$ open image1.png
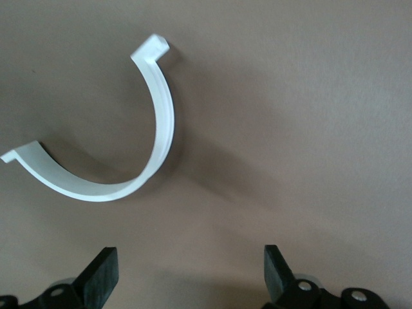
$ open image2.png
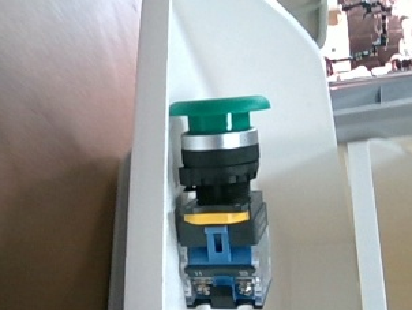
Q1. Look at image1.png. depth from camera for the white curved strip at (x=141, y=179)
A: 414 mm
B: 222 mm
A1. B

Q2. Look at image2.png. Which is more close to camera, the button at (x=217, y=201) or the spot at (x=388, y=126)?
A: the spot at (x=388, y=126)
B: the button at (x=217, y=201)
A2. B

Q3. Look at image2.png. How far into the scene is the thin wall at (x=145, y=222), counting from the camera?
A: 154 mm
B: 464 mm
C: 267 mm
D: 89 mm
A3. A

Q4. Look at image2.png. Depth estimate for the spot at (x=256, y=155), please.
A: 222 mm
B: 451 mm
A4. A

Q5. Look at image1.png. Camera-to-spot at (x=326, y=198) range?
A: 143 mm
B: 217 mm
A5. B

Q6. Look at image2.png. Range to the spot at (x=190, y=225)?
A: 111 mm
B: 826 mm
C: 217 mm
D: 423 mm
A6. C

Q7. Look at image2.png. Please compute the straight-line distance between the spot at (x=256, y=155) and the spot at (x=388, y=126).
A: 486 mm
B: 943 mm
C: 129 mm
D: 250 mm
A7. C

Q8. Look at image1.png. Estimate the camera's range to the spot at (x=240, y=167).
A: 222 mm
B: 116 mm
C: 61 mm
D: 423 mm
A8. A

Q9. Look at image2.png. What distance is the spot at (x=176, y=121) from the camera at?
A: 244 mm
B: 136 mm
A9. A

